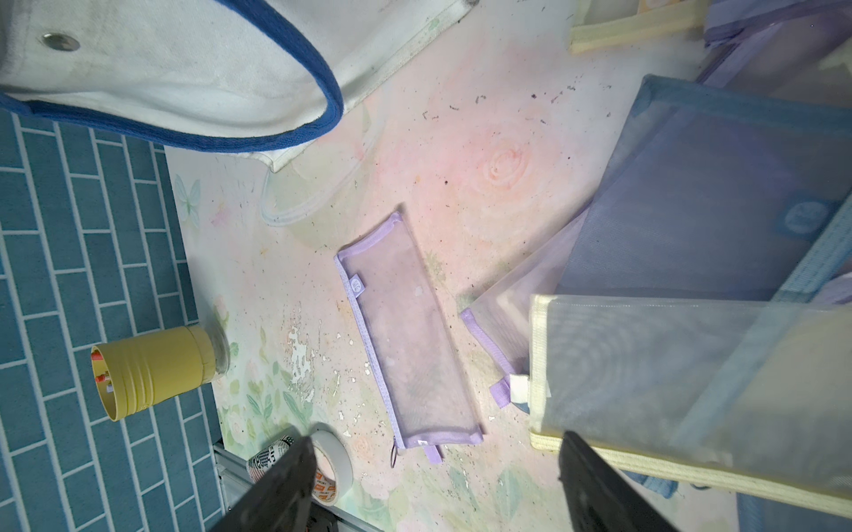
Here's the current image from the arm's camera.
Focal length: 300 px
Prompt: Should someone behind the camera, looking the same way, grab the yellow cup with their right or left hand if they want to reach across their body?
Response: Right.

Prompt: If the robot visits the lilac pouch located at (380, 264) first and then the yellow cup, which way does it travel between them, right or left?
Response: Left.

